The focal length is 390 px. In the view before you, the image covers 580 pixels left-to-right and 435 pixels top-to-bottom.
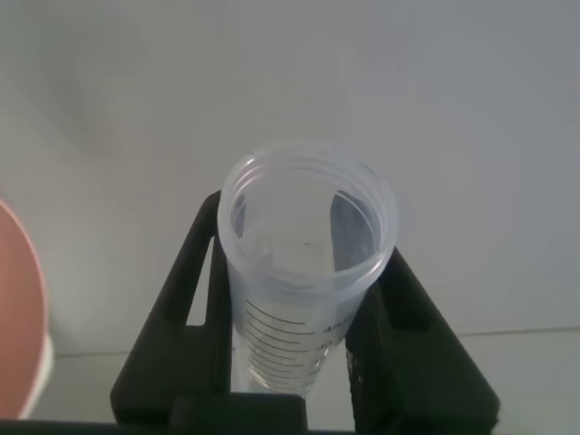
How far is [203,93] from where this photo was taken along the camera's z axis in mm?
240

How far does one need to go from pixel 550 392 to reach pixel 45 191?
0.501 metres

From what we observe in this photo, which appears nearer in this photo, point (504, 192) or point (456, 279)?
point (504, 192)

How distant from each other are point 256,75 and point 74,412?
411 mm

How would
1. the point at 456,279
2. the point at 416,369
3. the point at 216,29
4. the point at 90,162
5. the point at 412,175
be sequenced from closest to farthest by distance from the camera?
the point at 416,369 → the point at 216,29 → the point at 90,162 → the point at 412,175 → the point at 456,279

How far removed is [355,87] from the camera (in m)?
0.247

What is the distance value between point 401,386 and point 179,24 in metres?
0.219

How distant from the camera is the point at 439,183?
0.289 m

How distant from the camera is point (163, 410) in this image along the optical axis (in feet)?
0.197

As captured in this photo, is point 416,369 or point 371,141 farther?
point 371,141

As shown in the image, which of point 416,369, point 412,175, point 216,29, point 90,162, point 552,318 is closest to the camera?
point 416,369

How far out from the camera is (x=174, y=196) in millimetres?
278

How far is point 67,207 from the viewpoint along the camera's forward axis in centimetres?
27.6

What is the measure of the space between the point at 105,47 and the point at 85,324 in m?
0.248

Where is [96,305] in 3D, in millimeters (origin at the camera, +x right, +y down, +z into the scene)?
(-172, 78, 332)

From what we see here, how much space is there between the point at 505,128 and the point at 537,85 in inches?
1.15

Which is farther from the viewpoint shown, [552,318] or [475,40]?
[552,318]

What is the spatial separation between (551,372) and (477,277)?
156 millimetres

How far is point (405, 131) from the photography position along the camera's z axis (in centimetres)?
26.6

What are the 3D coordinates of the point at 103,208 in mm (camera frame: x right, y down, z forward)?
(-139, -7, 279)

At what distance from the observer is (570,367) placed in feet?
1.322

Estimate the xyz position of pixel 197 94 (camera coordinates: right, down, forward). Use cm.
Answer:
(-5.8, -7.6, 24.0)

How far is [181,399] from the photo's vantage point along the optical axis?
60 mm
